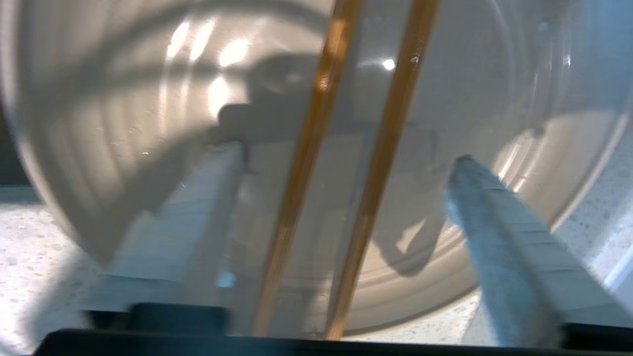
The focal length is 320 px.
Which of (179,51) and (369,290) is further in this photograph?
(369,290)

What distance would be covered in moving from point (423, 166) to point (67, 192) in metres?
0.142

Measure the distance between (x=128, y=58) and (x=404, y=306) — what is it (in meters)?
0.170

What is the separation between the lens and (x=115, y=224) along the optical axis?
0.404 ft

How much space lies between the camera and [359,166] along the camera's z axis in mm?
144

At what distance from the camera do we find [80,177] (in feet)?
0.374

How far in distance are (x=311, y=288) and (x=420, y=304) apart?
2.36 inches

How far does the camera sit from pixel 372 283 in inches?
6.73

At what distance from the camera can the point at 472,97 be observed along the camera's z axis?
137 millimetres

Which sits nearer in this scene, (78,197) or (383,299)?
(78,197)

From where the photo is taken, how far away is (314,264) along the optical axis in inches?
6.20

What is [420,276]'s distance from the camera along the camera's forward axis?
0.556ft

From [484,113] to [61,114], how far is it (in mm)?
162

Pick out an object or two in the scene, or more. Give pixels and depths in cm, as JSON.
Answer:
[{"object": "plate", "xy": [123, 99], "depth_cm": 11.6}]

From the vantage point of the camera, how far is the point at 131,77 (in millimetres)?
113

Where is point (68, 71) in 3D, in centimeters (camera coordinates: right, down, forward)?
(-7.9, -3.4, 10.0)

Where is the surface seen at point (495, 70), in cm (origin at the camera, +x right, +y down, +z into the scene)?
(7.5, -4.6, 13.3)
